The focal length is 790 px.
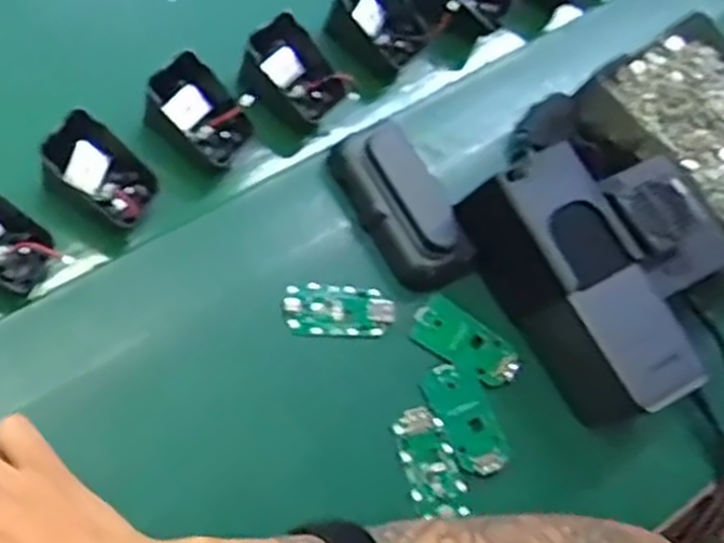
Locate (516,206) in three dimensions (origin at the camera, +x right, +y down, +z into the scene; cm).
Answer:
(8.1, -3.5, 49.8)

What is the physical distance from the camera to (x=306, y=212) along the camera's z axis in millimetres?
507

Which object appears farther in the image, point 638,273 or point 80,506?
point 638,273

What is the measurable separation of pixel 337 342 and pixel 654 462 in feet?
0.686

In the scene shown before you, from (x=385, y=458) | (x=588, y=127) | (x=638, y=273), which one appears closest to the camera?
(x=385, y=458)

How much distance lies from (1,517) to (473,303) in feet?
1.053

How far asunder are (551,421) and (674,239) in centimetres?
12.6

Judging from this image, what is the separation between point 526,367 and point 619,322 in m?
0.059

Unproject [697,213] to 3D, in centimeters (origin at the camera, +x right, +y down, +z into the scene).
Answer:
(19.3, -3.2, 56.3)

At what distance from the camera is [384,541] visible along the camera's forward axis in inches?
13.78

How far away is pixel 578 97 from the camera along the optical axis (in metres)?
0.588

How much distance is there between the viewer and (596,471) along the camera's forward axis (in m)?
0.533

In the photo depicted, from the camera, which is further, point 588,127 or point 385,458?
point 588,127

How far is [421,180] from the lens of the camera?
521 millimetres

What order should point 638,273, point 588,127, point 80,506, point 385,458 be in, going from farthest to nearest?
point 588,127, point 638,273, point 385,458, point 80,506

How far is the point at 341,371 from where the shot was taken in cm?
47.2

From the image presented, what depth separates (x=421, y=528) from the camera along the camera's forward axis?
1.182 feet

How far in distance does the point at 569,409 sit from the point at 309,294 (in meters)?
0.174

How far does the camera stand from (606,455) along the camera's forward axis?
52.9 centimetres

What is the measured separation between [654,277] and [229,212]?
0.247 metres

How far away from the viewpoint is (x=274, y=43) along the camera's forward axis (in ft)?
1.685

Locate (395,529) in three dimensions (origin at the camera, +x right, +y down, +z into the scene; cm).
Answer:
(1.3, 11.5, 35.8)
